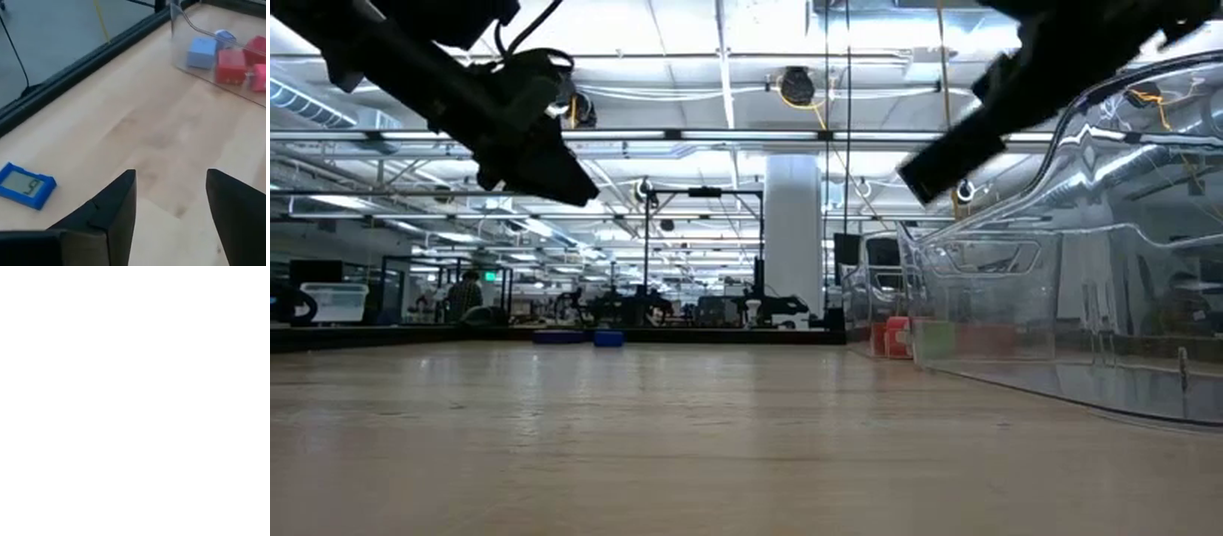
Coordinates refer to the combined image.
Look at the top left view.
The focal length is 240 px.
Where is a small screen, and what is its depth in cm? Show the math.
Location: (23, 185)
Endpoints: (15, 202), (27, 171)
Apparent size = sqrt((27 - 15)^2 + (202 - 171)^2) = 33 px
Real size ≈ 3.5 cm
Depth = focal length * real size / apparent size = 240 * 3.5 / 33 = 25.5 cm
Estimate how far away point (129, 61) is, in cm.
44.3
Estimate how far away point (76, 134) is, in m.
0.329
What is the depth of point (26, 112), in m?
0.347
